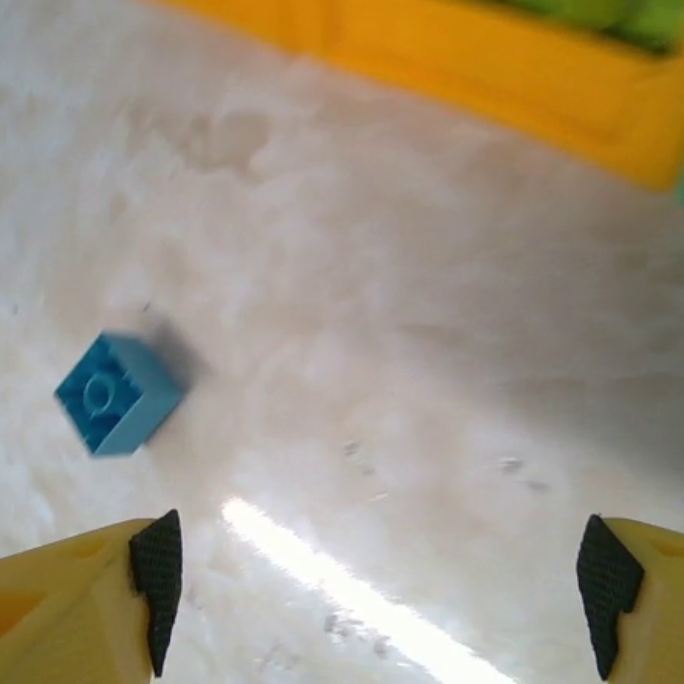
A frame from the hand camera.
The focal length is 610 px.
the small blue brick sideways distance from gripper: left: 9.0 cm
the small blue brick camera range: 21.4 cm
